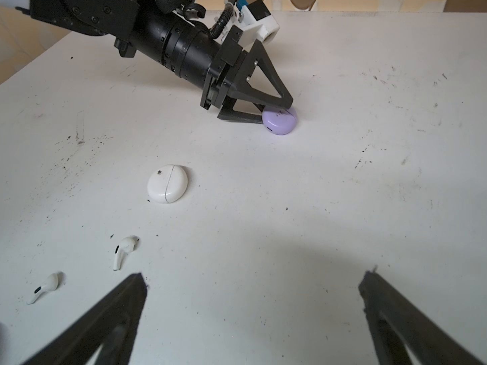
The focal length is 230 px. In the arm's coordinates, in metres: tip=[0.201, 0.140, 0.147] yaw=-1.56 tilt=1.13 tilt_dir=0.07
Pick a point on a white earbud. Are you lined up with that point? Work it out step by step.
White earbud: pixel (127, 244)
Going straight down, the gripper lands at: (269, 318)
Error right in the picture ≈ -0.154 m
Error up in the picture ≈ 0.067 m
Picture right, in the arm's axes = (cos(yaw), sin(yaw)) = (cos(-1.56), sin(-1.56)) = (0.011, -1.000)
Picture up, in the arm's axes = (-sin(yaw), cos(yaw)) = (1.000, 0.011)
Move = error right × picture right + error up × picture up = -0.154 × (0.011, -1.000) + 0.067 × (1.000, 0.011) = (0.065, 0.155) m
Target = tip + move = (0.201, 0.140) + (0.065, 0.155) = (0.266, 0.295) m
Distance to move = √(0.065² + 0.155²) = 0.168 m
Lined up (within 0.02 m)? 0.168 ≥ 0.02, so no
